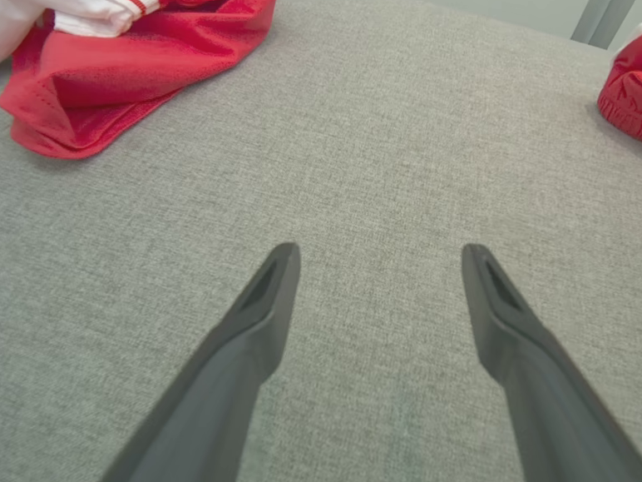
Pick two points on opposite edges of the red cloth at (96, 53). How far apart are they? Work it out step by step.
True size ≈ 12.8 cm
Edges: (14, 53), (249, 53)
Size in the image = 249 - 14 = 235 px
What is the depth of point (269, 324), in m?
0.082
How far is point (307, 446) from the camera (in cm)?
13.2
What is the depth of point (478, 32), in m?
0.347
